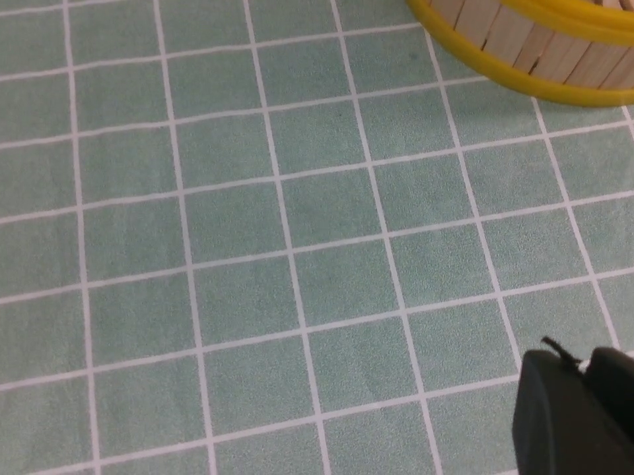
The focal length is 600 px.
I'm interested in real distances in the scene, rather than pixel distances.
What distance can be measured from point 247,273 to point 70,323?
8.2 cm

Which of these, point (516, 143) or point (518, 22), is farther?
point (516, 143)

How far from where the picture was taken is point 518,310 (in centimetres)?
28.4

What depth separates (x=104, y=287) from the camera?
0.927ft

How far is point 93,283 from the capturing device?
0.28 meters

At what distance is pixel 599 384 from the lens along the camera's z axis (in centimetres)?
9.8

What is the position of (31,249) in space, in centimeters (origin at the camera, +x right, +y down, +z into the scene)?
(-13.4, 0.6, 28.8)

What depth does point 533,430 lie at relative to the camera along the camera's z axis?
0.341ft

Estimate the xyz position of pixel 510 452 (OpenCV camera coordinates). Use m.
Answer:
(0.086, 0.097, 0.263)

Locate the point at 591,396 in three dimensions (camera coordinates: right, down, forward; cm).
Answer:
(4.5, 2.6, 9.5)

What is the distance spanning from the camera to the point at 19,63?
0.32m

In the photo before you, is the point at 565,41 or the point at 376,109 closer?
the point at 565,41

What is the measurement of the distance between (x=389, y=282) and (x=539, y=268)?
2.98 inches

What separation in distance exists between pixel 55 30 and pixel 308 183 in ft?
0.53

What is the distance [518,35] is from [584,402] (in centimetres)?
23.4

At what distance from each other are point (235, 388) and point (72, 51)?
19.7cm

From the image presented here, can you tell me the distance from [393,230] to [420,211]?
1.8cm

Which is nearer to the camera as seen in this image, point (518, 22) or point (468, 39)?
point (518, 22)

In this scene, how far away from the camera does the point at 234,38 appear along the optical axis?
0.33m

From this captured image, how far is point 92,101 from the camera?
314mm

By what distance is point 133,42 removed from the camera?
326 millimetres
